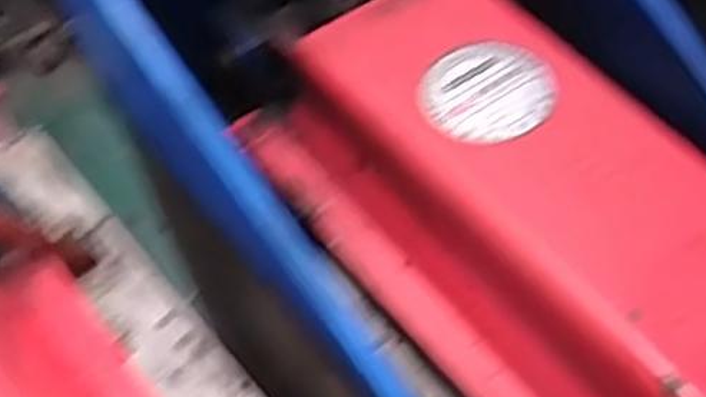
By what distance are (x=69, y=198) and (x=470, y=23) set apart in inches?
15.30

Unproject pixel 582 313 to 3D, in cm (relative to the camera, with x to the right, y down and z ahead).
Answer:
(15.4, 7.6, 55.3)

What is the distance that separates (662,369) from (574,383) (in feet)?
0.22

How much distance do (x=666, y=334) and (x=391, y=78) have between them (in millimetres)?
288

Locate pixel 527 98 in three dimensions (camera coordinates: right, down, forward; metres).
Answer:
(0.134, -0.075, 0.644)

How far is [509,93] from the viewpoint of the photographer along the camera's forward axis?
648mm

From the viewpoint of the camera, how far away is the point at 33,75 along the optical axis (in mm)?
2166

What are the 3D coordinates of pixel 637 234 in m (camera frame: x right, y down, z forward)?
(0.195, 0.024, 0.564)

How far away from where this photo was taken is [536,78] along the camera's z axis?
0.65 meters

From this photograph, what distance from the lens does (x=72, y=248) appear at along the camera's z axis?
0.75 metres

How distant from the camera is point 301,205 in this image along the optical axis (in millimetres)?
715

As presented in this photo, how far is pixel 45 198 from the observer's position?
0.80 metres

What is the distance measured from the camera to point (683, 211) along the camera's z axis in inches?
22.28

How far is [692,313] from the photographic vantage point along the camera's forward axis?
533mm

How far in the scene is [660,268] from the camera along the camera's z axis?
1.803ft

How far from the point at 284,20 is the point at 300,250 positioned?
224 millimetres
